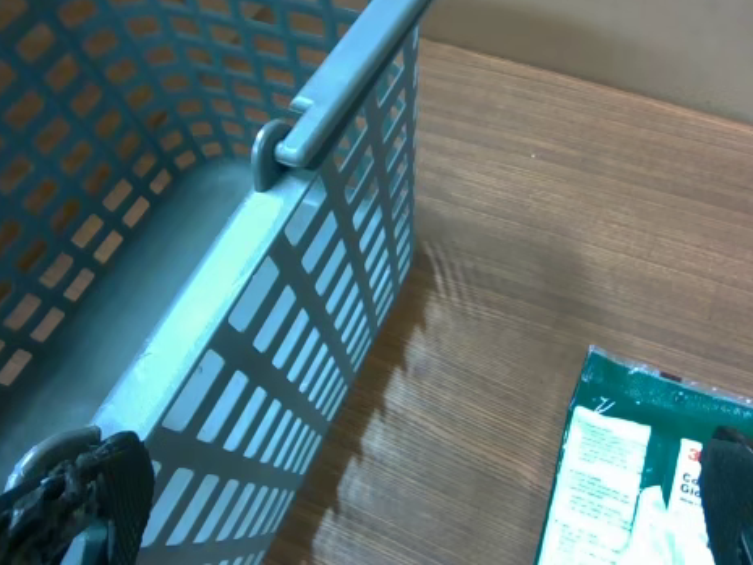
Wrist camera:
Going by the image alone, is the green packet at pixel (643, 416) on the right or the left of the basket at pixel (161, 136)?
right

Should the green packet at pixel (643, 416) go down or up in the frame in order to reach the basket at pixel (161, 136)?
up

